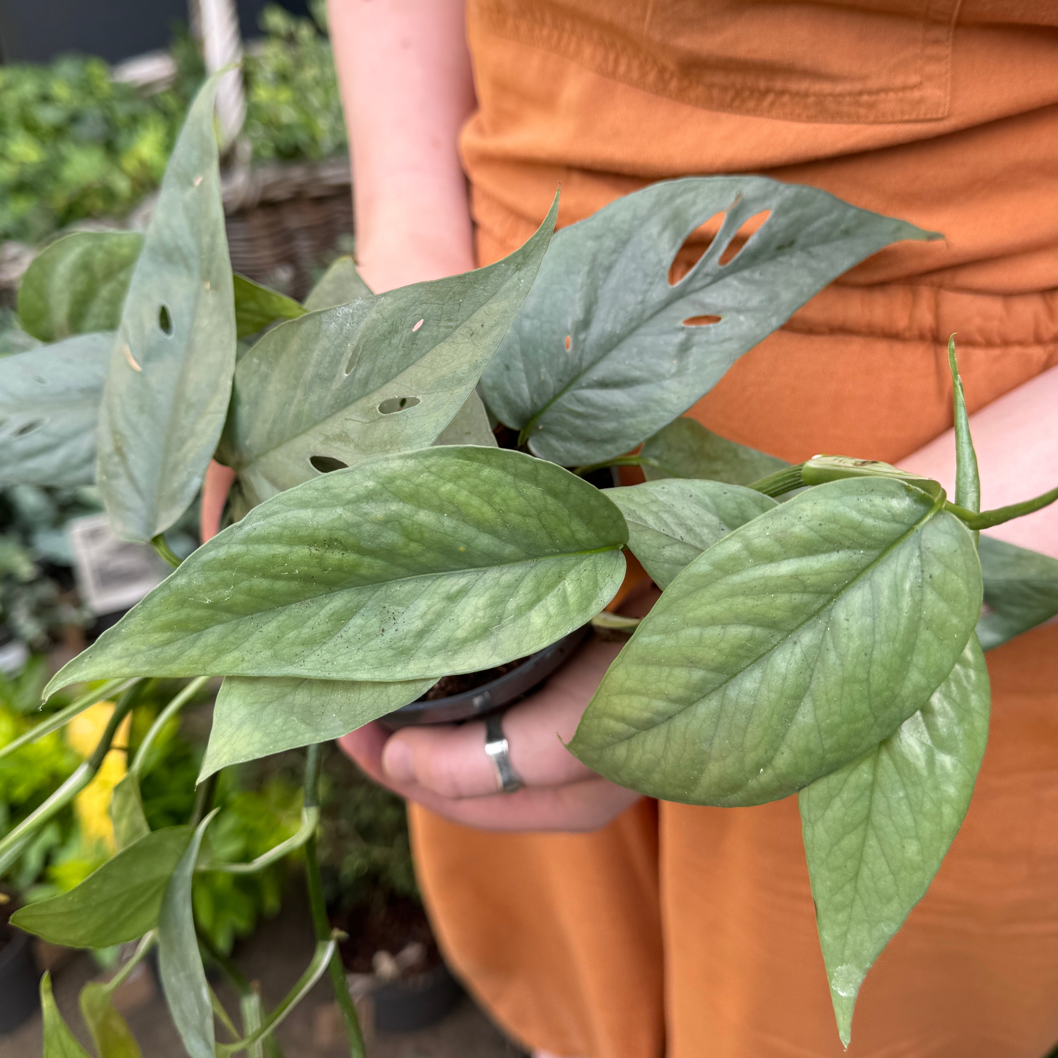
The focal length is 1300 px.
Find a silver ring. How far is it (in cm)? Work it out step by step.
Location: (500, 754)
Edges: (491, 715), (510, 792)
Span in pixels = √((510 - 491)² + (792 - 715)²) = 79 px
Physical span ≈ 2.1 cm
Distance from the camera = focal length · physical span / span in pixels = 1300 · 2.1 / 79 = 34.6 cm
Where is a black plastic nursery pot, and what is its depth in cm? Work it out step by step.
Location: (489, 688)
Edges: (392, 730), (591, 629)
Span in pixels = √((591 - 392)² + (730 - 629)²) = 223 px
Physical span ≈ 5.7 cm
Distance from the camera = focal length · physical span / span in pixels = 1300 · 5.7 / 223 = 33.2 cm
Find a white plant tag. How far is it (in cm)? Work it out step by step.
Location: (111, 566)
Edges: (68, 524), (143, 596)
Span in pixels = √((143 - 68)² + (596 - 524)²) = 104 px
Physical span ≈ 5.5 cm
Distance from the camera = focal length · physical span / span in pixels = 1300 · 5.5 / 104 = 68.8 cm
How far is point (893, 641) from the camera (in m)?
0.23
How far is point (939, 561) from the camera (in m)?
0.23
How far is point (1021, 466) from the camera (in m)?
0.32
